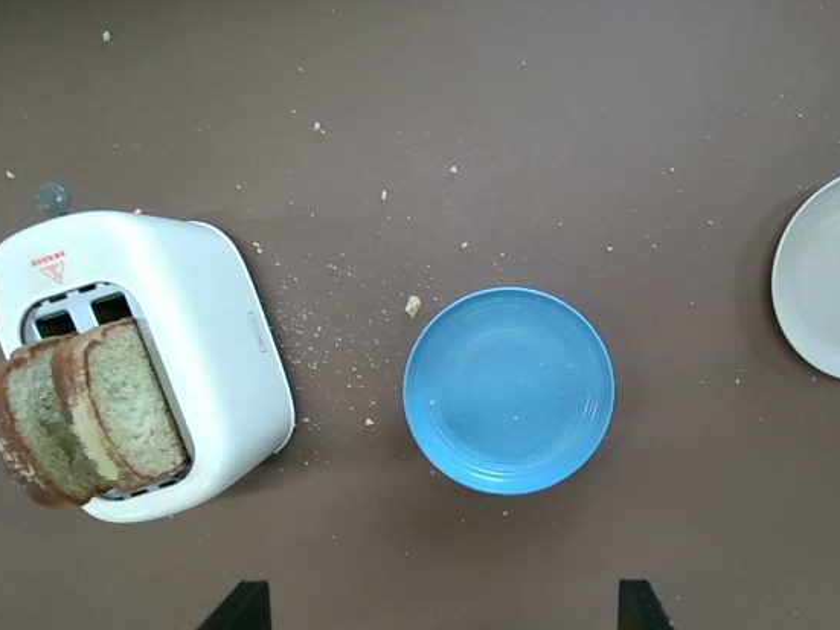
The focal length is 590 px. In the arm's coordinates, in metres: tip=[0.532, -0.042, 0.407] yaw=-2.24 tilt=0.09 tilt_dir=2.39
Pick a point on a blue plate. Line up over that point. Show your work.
Blue plate: pixel (506, 377)
Going straight down, the gripper lands at: (476, 358)
Offset right in the picture ≈ 0.030 m
Offset up in the picture ≈ -0.018 m
Picture right, in the arm's axes = (cos(yaw), sin(yaw)) = (cos(-2.24), sin(-2.24)) = (-0.620, -0.784)
Picture up, in the arm's axes = (-sin(yaw), cos(yaw)) = (0.784, -0.620)
Move = offset right × picture right + offset up × picture up = 0.030 × (-0.620, -0.784) + (-0.018) × (0.784, -0.620) = (-0.033, -0.012) m
Goal = tip + move = (0.532, -0.042) + (-0.033, -0.012) = (0.499, -0.054) m
Distance to move = √((-0.033)² + (-0.012)²) = 0.035 m
Lined up before the move (within 0.02 m)? 0.035 ≥ 0.02, so no
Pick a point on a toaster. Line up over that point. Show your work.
Toaster: pixel (76, 272)
Going straight down, the gripper lands at: (476, 358)
Offset right in the picture ≈ -0.266 m
Offset up in the picture ≈ 0.090 m
Picture right, in the arm's axes = (cos(yaw), sin(yaw)) = (cos(-2.24), sin(-2.24)) = (-0.620, -0.784)
Picture up, in the arm's axes = (-sin(yaw), cos(yaw)) = (0.784, -0.620)
Move = offset right × picture right + offset up × picture up = -0.266 × (-0.620, -0.784) + 0.090 × (0.784, -0.620) = (0.235, 0.153) m
Goal = tip + move = (0.532, -0.042) + (0.235, 0.153) = (0.767, 0.111) m
Distance to move = √(0.235² + 0.153²) = 0.280 m
Lined up before the move (within 0.02 m)? 0.280 ≥ 0.02, so no
